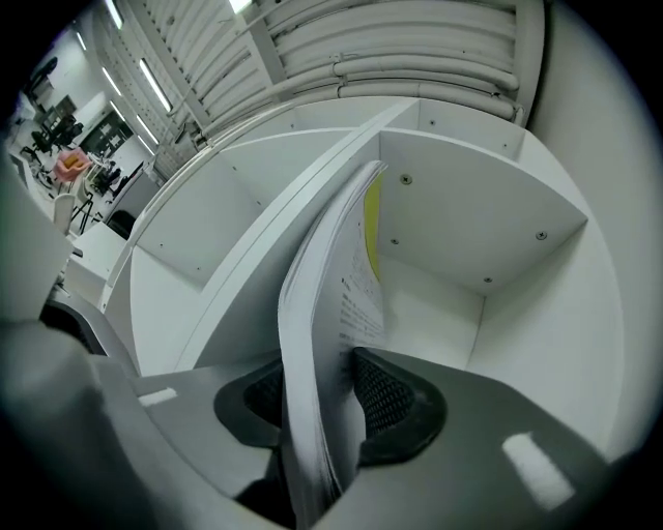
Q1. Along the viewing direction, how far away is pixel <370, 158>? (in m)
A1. Depth: 0.139 metres.

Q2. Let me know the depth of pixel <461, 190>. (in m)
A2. Close to 0.137 metres.

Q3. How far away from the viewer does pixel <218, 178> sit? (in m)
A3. Roughly 0.334 metres from the viewpoint.

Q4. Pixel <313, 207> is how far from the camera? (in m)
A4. Roughly 0.101 metres.

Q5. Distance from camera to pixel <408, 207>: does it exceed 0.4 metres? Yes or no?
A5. no

